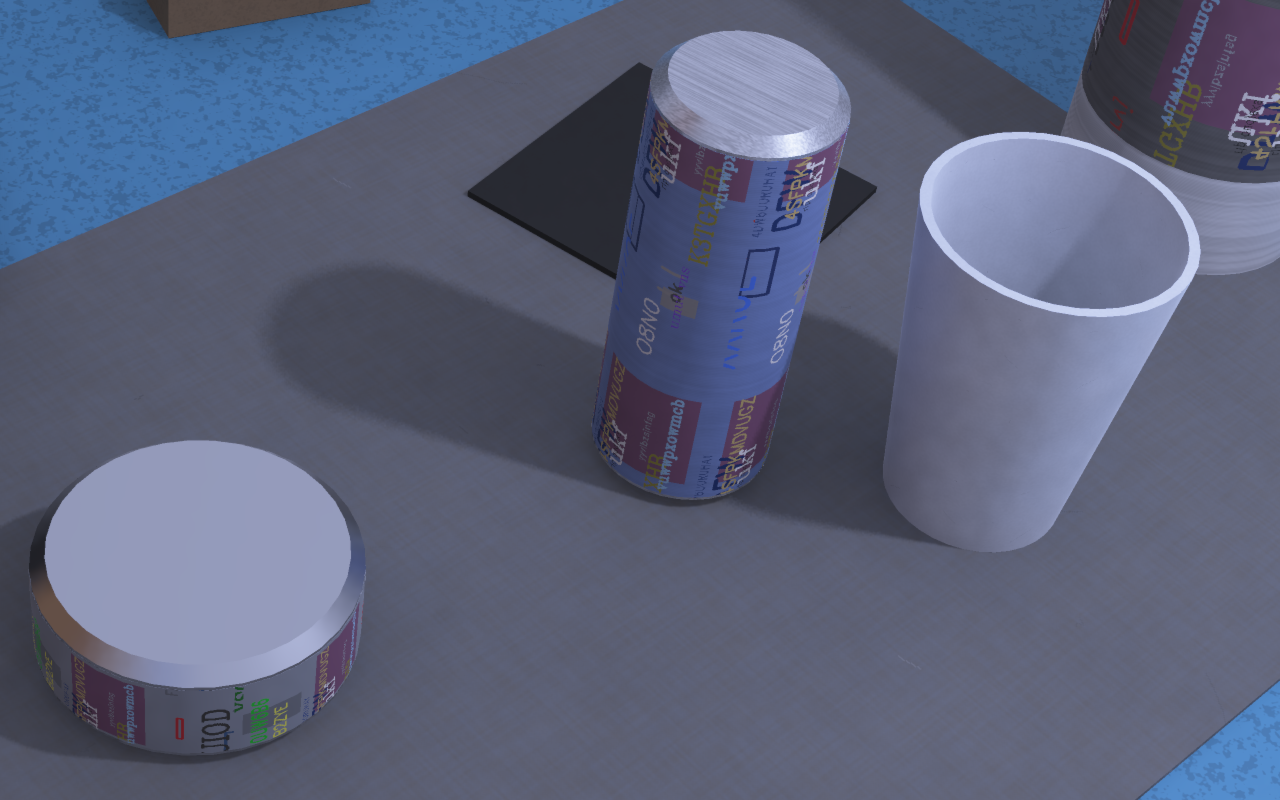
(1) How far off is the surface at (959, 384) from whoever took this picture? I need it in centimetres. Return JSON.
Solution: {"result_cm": 64.2}
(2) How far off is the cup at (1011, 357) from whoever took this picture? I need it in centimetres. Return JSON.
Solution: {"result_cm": 62.5}
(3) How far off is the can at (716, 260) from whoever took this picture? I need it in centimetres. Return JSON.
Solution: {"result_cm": 61.9}
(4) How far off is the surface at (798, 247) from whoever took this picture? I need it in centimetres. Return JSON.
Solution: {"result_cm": 62.4}
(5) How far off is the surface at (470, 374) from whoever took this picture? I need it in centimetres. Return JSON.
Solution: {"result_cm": 71.3}
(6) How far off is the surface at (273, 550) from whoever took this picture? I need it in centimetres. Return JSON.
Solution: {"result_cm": 60.5}
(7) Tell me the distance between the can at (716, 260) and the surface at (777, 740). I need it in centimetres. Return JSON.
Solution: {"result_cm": 12.9}
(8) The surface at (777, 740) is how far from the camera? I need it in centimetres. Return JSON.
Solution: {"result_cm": 62.8}
